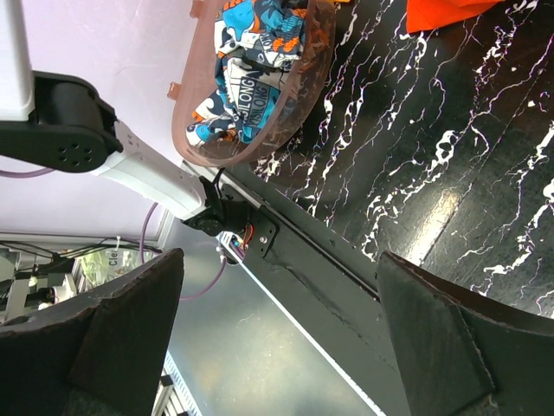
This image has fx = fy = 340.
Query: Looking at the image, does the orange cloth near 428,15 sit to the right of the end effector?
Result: Yep.
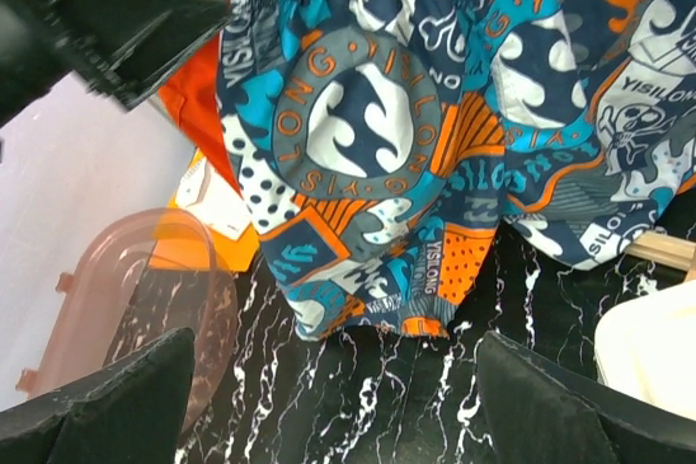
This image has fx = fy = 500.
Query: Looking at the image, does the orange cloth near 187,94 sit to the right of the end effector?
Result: Nope.
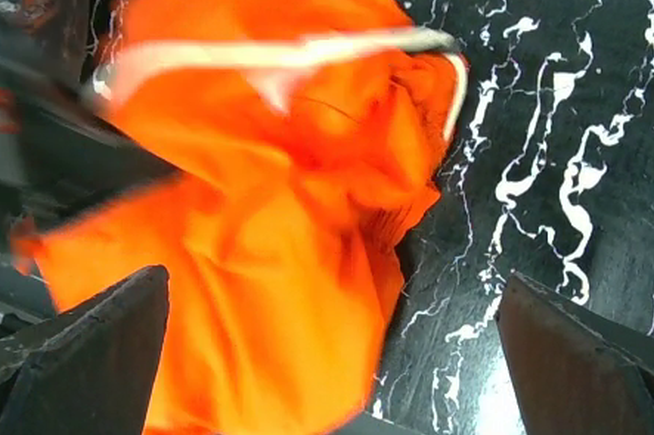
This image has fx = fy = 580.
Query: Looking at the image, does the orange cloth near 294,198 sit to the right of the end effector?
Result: Nope.
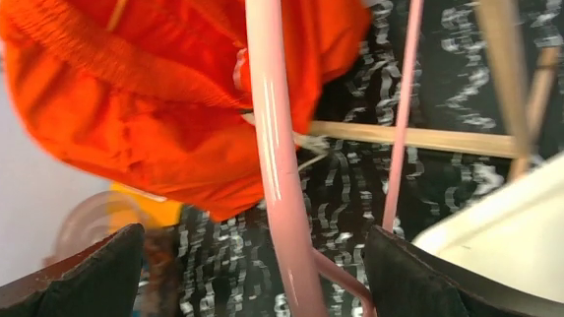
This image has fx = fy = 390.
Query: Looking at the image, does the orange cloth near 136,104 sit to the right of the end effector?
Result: Nope.
